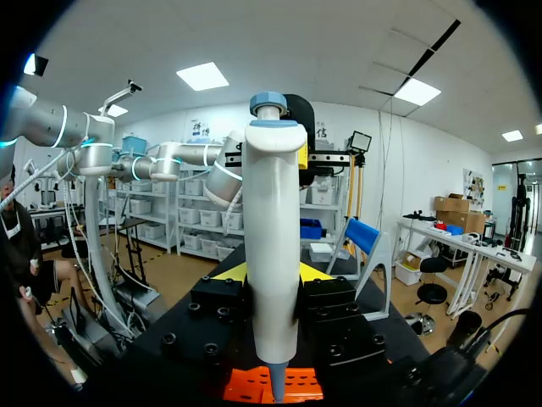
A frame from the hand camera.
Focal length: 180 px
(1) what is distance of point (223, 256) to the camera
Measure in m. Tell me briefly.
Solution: That's 2.19 m.
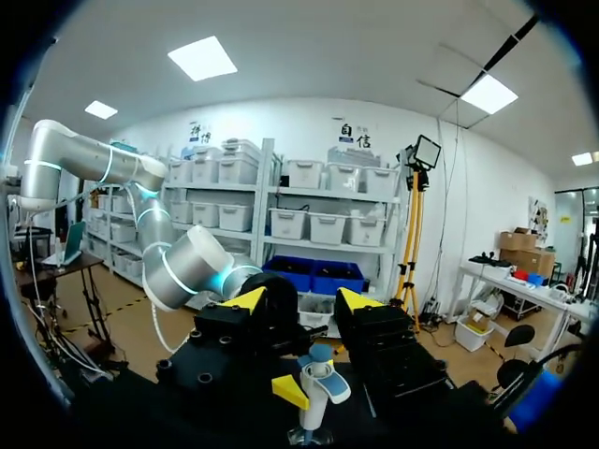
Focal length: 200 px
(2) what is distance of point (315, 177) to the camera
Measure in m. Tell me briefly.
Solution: That's 1.57 m.
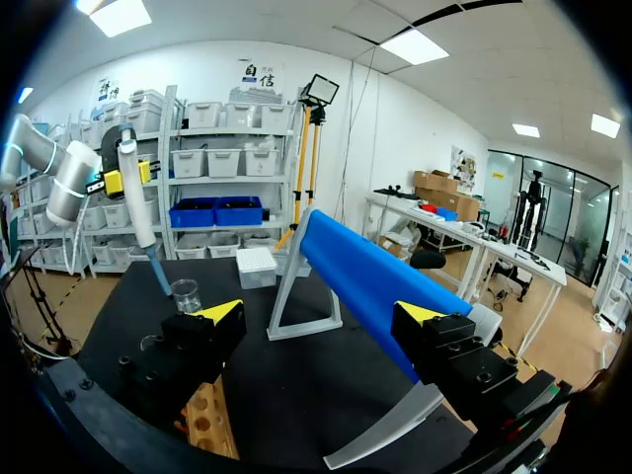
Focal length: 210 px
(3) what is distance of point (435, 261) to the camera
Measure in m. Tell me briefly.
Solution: That's 1.34 m.
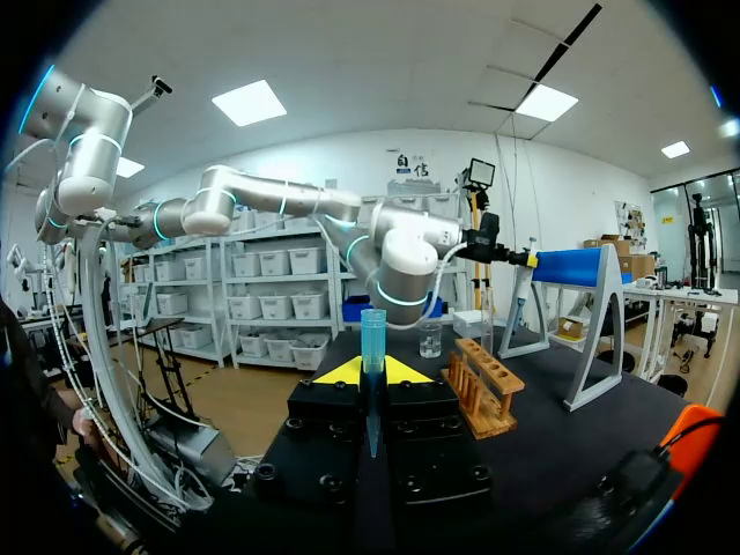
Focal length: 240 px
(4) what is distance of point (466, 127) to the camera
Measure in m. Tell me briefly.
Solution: That's 2.49 m.
